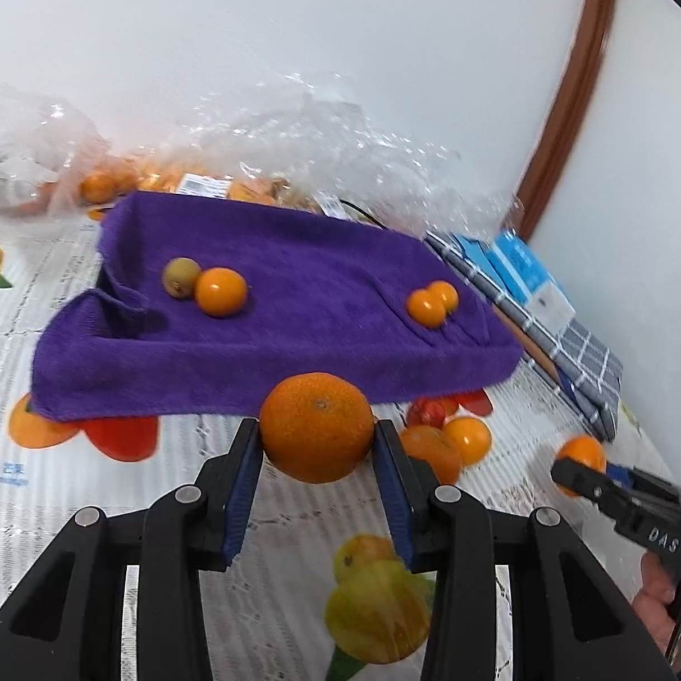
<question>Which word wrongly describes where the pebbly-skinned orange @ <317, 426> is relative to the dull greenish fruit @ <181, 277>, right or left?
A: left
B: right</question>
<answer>A</answer>
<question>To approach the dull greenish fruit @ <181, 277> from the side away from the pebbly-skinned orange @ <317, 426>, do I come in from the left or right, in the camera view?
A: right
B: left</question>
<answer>B</answer>
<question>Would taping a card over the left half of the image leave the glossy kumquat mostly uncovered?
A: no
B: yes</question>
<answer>A</answer>
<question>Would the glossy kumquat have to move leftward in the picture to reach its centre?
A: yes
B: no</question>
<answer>B</answer>
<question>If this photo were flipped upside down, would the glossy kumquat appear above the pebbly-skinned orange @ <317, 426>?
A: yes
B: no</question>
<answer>B</answer>
